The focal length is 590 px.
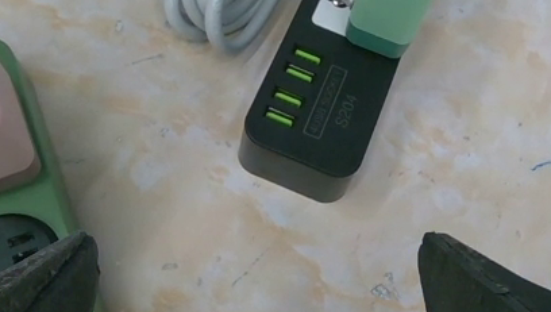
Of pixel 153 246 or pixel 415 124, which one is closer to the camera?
pixel 153 246

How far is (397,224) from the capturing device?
0.250 m

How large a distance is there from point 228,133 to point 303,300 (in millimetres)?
79

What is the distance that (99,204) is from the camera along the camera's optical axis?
240mm

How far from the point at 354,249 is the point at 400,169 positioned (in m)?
0.043

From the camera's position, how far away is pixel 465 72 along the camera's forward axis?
0.928 ft

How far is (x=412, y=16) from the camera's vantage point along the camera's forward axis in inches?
8.53

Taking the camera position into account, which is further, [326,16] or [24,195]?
[326,16]

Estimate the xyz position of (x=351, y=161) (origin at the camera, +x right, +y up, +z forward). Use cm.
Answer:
(2.9, -0.2, 22.5)

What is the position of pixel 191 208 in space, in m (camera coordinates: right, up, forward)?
(-0.035, -0.022, 0.243)

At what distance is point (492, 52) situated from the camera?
289mm

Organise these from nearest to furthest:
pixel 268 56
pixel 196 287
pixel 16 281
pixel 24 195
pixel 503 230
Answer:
1. pixel 16 281
2. pixel 24 195
3. pixel 196 287
4. pixel 503 230
5. pixel 268 56

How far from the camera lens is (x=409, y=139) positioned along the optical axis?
0.872 ft

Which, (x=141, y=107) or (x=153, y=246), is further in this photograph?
(x=141, y=107)

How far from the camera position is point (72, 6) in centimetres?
27.4

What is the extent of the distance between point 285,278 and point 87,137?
0.339 ft

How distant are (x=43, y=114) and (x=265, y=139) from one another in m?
0.101

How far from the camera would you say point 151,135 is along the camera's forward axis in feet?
0.832

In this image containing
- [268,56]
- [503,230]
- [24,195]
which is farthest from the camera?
[268,56]

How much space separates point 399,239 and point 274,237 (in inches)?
2.09

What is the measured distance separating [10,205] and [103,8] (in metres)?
0.112

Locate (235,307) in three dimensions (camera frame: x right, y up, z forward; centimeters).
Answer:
(-1.6, -6.0, 23.0)

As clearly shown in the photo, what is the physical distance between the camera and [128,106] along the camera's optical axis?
25.8 centimetres
